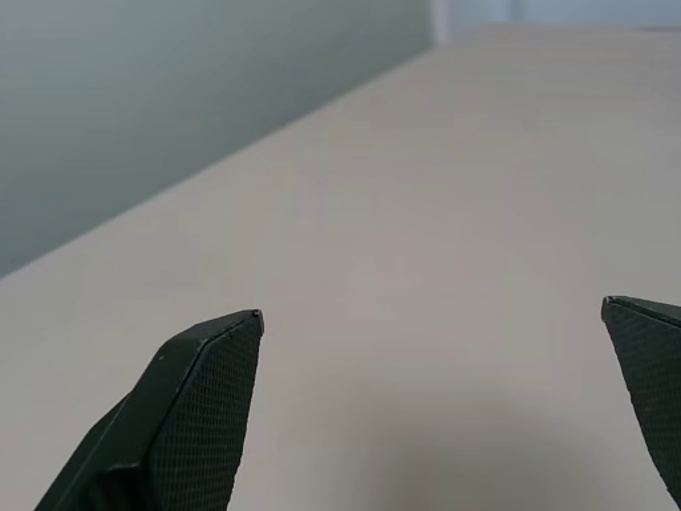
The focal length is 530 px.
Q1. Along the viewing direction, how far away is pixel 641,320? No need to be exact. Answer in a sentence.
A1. In this image, the depth of pixel 641,320 is roughly 9 cm.

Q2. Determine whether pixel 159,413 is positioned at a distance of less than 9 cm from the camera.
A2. Yes

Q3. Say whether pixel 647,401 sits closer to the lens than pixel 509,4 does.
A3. Yes

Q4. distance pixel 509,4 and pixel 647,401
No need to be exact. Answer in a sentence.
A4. The straight-line distance between pixel 509,4 and pixel 647,401 is 101 cm.

